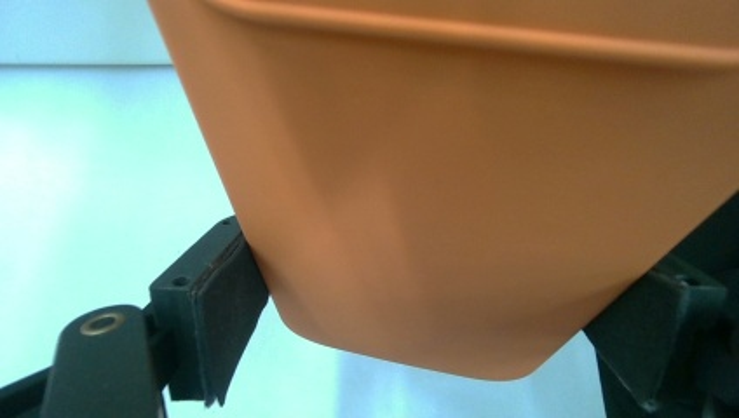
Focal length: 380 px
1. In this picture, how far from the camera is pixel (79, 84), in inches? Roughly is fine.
It's 9in away.
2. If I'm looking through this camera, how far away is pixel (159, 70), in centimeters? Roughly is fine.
Pixel (159, 70) sits about 23cm away.
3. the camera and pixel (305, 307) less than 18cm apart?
yes
